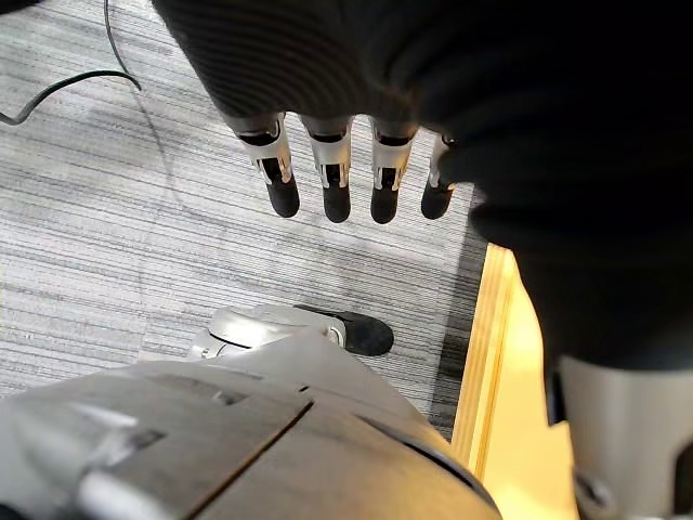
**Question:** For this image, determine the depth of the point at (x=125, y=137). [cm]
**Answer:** 54.3 cm.

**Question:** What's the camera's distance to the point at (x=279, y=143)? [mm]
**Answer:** 128 mm.

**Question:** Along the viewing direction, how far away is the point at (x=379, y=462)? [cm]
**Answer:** 8.0 cm.

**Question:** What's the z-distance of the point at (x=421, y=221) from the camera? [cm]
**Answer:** 60.7 cm.

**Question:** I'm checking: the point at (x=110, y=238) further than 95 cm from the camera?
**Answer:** No.

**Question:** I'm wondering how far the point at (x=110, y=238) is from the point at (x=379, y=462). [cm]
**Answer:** 61.5 cm.

